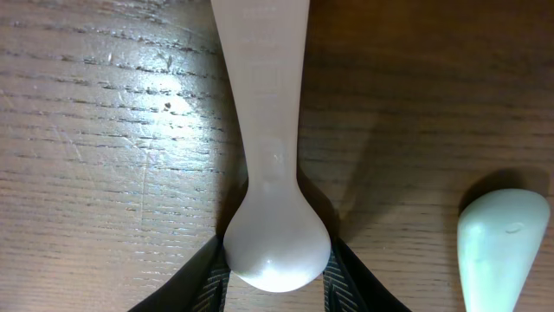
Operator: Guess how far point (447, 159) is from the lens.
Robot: 7.2 centimeters
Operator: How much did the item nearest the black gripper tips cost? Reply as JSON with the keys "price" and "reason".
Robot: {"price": null, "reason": "The photo doesn't show what it cost."}
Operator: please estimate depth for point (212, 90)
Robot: 6.2 centimeters
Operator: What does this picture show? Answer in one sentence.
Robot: A pale, spoon-like utensil lies on a dark wood-grain surface with its rounded end at two black gripper tips, and part of another pale object with a greenish tint is at the right.
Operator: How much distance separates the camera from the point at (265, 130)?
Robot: 6.7 centimeters
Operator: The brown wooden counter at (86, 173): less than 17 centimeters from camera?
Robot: Yes
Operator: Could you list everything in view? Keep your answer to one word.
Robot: Utensils
